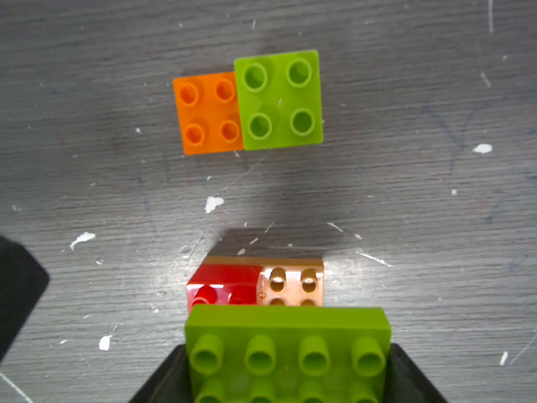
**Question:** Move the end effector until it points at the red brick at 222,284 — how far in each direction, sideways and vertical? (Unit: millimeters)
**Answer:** Left: 33 mm, up: 3 mm

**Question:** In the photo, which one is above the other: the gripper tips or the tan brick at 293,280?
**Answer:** The tan brick at 293,280

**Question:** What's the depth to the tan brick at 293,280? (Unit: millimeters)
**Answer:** About 134 mm

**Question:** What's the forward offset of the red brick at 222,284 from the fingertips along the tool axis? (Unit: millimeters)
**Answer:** About 30 mm

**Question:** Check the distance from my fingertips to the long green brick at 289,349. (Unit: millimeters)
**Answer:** About 17 mm

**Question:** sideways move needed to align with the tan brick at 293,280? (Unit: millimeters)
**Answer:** Left: 2 mm

